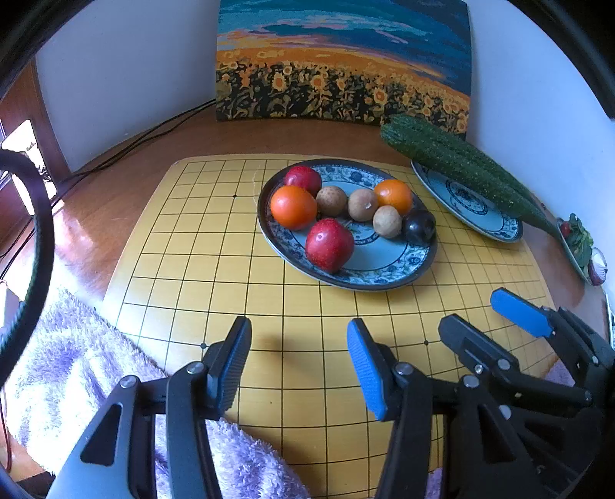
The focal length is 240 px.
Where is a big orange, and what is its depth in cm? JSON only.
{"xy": [293, 207], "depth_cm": 15.8}
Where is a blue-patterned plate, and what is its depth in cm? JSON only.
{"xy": [381, 264], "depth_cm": 16.4}
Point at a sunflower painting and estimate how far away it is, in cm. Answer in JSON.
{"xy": [406, 73], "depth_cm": 28.5}
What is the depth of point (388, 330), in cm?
14.0
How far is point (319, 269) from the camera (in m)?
0.151
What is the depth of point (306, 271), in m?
0.142
